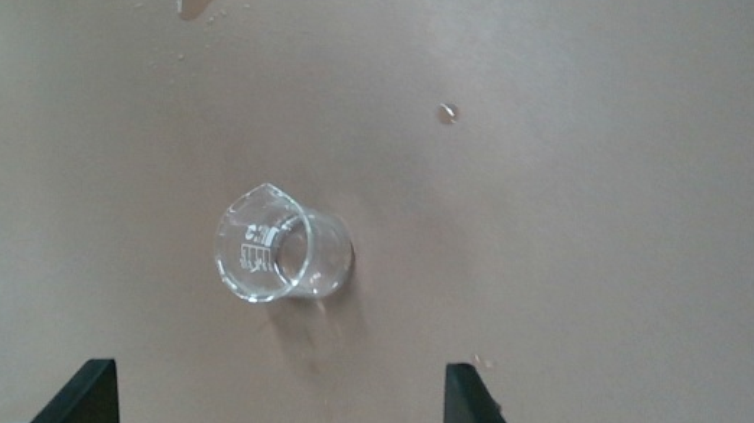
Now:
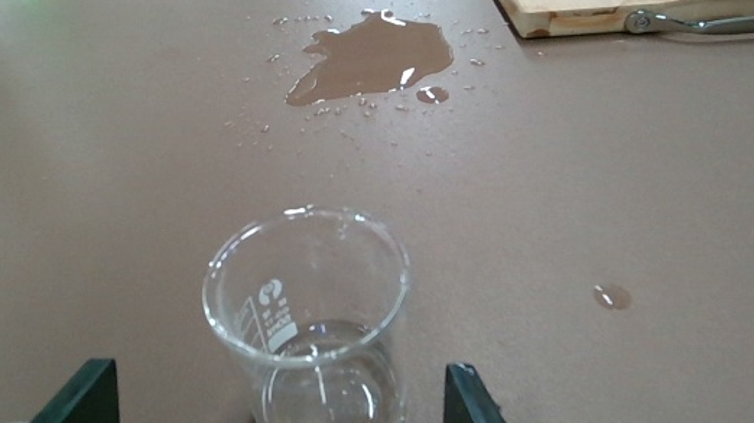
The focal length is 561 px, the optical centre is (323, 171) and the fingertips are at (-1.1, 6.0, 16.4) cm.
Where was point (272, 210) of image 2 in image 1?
[221, 139]
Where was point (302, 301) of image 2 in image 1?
[272, 216]
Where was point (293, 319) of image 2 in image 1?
[272, 226]
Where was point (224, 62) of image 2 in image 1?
out of view
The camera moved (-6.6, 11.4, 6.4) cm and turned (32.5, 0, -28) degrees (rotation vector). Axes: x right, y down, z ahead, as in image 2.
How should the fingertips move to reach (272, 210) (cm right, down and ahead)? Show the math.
Match in image 1: (221, 139)
Lens distortion: small
Without the rotation = (221, 139) rotated by (-32.5, 0, 28) degrees = (156, 416)
Parallax in y = 416 − 210 = 206 px
Pixels from centre = 416 − 171 = 245 px
Depth = (focal length × move down − pixels from centre × move ahead) / parallax = (561 × 11.4 − 245 × 6.4) / 206 = (6395.4 − 1568) / 206 = 4827.4 / 206 = 23.4 cm
Right of the camera = (x − centre x) × depth / focal length = (272 − 323) × 23.4 / 561 = -2.1 cm
Down from the camera = (y − centre y) × depth / focal length = (210 − 171) × 23.4 / 561 = 1.6 cm
From the fingertips = (right, down, depth) − fingertips = (-2.1, 1.6, 23.4) − (-1.1, 6.0, 16.4) = (-1.0, -4.4, 7.0) cm
If I closed now, would that point be between the fingertips? no
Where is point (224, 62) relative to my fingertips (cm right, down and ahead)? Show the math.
Match in image 1: out of view, so can't triangulate
Depth by eye ≈ 36.4 cm
Right of the camera = (x − centre x) × depth / focal length = (224 − 323) × 36.4 / 561 = -6.4 cm
Down from the camera = (y − centre y) × depth / focal length = (62 − 171) × 36.4 / 561 = -7.1 cm
From the fingertips = (right, down, depth) − fingertips = (-6.4, -7.1, 36.4) − (-1.1, 6.0, 16.4) = (-5.3, -13.1, 20.0) cm
If I closed now, would that point be between the fingertips? no
